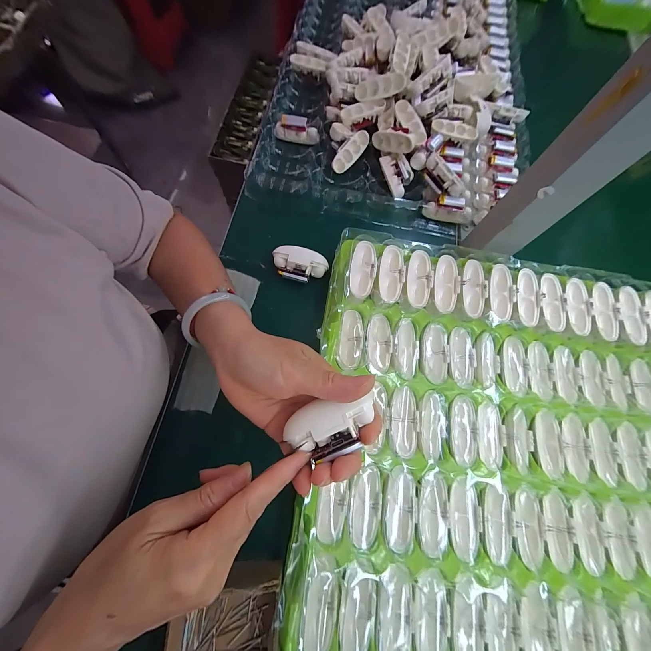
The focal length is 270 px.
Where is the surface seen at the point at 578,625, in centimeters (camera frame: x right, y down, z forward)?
(21.3, 25.2, 23.1)

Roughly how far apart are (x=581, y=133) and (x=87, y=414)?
41.2cm

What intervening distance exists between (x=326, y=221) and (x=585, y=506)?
409 mm

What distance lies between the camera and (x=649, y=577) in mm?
249

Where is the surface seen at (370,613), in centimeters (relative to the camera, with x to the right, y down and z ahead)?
(3.5, 22.9, 21.8)

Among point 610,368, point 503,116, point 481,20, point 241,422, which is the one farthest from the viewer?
point 481,20

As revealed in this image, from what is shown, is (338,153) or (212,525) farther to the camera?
(338,153)

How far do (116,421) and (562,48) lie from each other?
1096mm

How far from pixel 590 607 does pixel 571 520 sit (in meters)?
0.06

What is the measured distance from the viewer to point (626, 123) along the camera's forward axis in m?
0.18

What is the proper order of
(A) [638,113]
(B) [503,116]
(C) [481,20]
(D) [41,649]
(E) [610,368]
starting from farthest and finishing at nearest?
1. (C) [481,20]
2. (B) [503,116]
3. (E) [610,368]
4. (A) [638,113]
5. (D) [41,649]

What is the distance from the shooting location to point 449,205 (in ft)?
1.17

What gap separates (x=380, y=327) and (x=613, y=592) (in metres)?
0.31

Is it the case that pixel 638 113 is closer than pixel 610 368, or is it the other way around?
pixel 638 113

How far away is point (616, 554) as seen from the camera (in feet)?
0.83

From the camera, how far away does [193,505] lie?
0.532 feet

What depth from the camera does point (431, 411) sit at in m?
0.28

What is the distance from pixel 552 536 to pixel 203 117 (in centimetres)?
190.8

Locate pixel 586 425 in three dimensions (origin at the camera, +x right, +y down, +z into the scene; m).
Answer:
(0.277, 0.106, 0.290)

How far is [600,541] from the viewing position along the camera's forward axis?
25.7 cm

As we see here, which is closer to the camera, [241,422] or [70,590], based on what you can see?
[70,590]

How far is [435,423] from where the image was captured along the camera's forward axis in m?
0.28

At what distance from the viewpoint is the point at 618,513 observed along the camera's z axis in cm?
26.4
